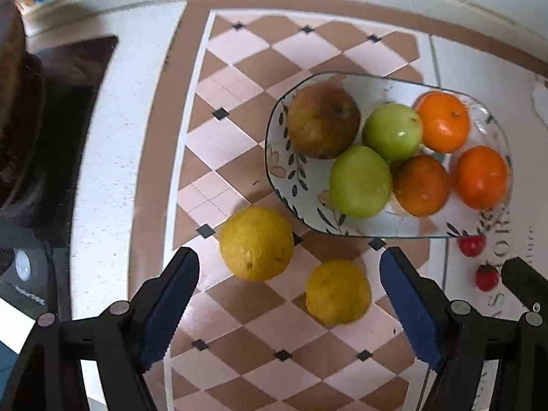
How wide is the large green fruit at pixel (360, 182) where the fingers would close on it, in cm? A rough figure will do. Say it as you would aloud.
five centimetres
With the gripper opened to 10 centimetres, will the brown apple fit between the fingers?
yes
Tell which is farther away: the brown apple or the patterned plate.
the patterned plate
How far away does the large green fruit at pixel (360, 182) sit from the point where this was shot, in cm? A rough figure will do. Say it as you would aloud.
twenty-one centimetres
